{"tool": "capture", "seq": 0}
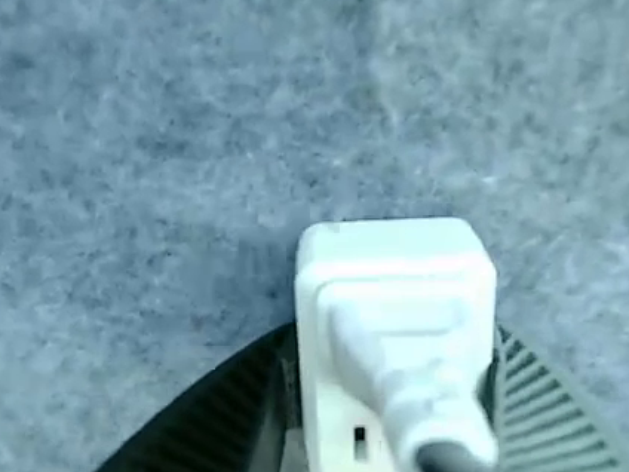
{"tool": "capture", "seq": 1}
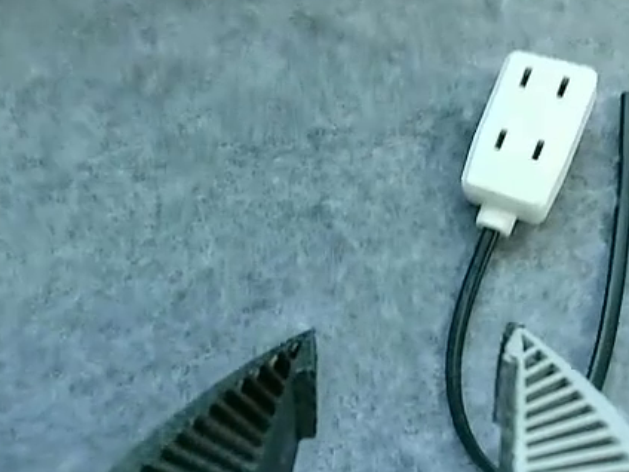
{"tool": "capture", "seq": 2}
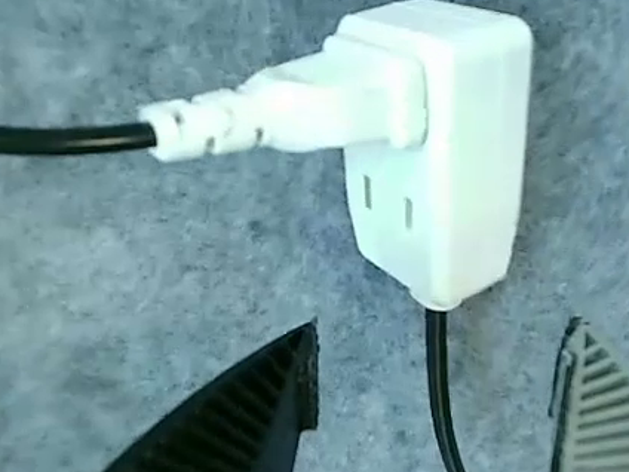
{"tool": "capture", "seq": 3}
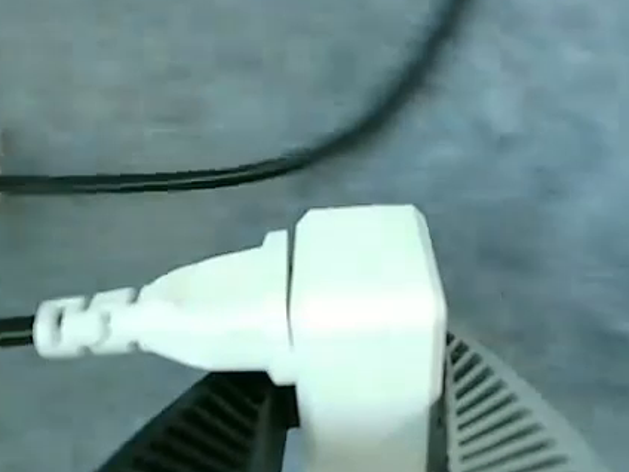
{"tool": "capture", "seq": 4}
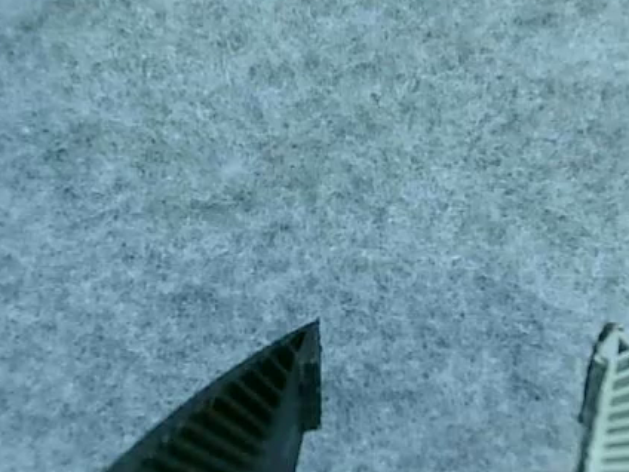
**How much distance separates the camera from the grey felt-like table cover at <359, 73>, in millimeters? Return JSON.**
{"result_mm": 138}

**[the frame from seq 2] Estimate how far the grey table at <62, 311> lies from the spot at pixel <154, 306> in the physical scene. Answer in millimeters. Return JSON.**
{"result_mm": 20}

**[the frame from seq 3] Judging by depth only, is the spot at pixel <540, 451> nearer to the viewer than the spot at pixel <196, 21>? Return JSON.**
{"result": true}

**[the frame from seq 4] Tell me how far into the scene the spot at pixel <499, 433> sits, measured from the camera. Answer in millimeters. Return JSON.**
{"result_mm": 130}

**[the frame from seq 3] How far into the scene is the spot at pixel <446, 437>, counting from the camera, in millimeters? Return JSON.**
{"result_mm": 98}

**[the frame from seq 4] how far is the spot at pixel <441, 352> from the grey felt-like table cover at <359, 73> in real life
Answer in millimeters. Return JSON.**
{"result_mm": 59}

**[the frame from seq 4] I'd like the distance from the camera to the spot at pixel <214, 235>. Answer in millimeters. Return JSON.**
{"result_mm": 137}

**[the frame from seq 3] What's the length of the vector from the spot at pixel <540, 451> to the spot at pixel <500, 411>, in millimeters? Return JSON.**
{"result_mm": 10}

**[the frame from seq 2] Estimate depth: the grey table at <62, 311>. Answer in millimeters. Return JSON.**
{"result_mm": 151}

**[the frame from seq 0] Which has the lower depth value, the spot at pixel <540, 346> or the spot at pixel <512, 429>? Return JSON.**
{"result": "spot at pixel <512, 429>"}

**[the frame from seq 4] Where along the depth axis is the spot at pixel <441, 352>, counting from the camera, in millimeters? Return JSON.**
{"result_mm": 132}

